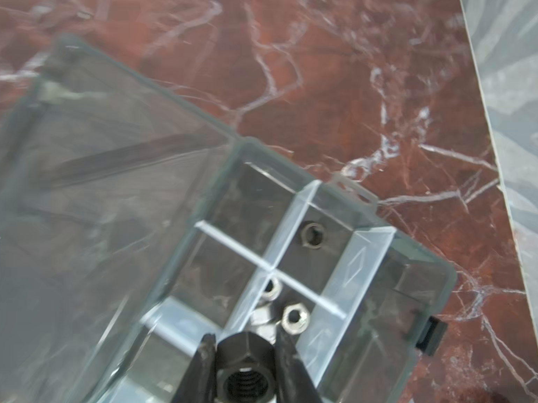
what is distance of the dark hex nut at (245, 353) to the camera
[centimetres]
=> 7.9 centimetres
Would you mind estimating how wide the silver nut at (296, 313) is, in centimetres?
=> 2.6 centimetres
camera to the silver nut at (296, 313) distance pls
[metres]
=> 0.221 metres
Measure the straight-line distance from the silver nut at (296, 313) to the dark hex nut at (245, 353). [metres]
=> 0.157 metres
